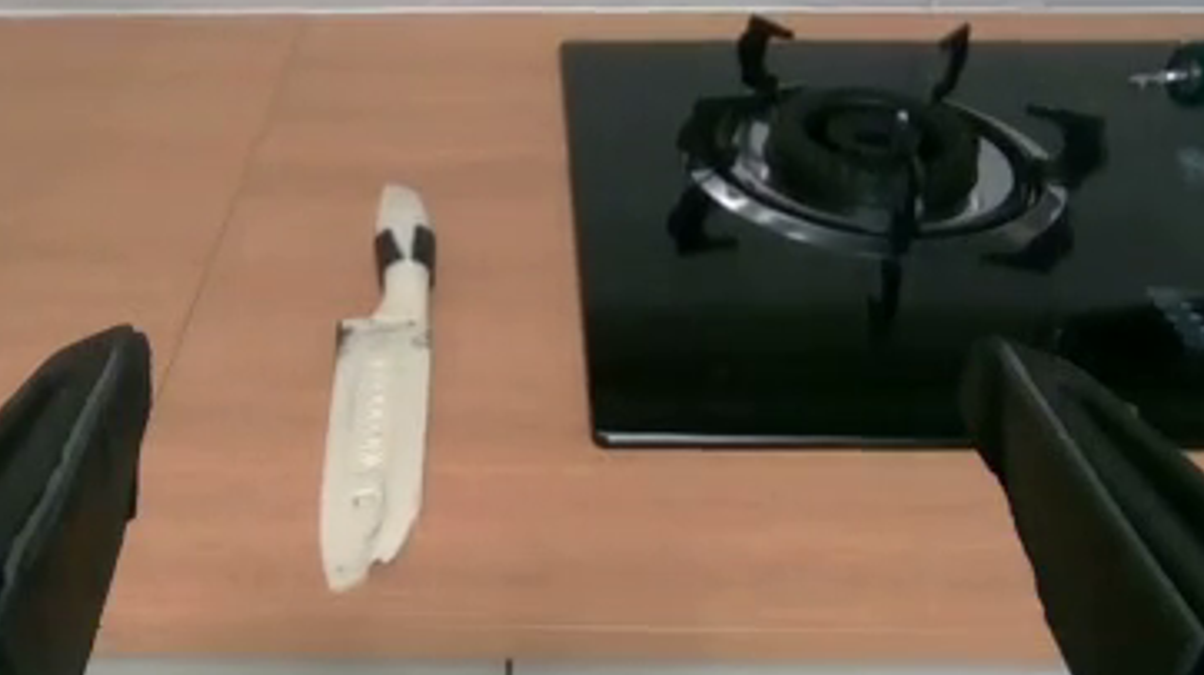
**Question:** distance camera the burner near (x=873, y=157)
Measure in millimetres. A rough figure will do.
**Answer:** 586 mm

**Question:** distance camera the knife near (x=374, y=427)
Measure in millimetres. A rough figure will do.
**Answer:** 427 mm

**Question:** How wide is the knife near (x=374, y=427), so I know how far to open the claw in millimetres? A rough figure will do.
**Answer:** 39 mm

